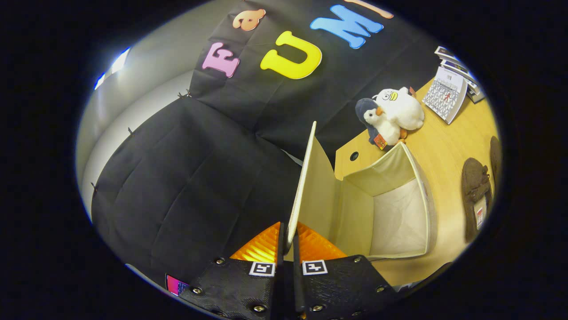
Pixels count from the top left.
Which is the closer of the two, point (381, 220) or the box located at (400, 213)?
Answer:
The box located at (400, 213)
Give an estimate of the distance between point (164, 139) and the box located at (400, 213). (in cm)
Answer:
117.7 centimeters
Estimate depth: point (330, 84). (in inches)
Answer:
25.8 inches
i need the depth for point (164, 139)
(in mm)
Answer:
645 millimeters
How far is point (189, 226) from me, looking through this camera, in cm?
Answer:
54.4 centimeters
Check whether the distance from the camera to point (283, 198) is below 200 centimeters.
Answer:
Yes
